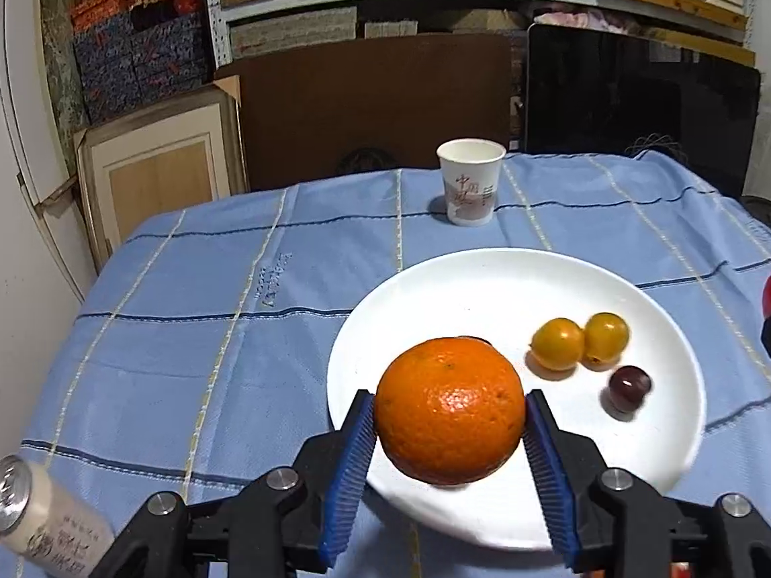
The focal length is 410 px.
With fake shallow focus locked on the nearest part of the scene, which of the large round orange at (450,411) or the white paper cup would look softer?
The white paper cup.
If the only one of the large round orange at (450,411) and the white paper cup left unmoved is the one nearest the lens, is the white paper cup left unmoved?
No.
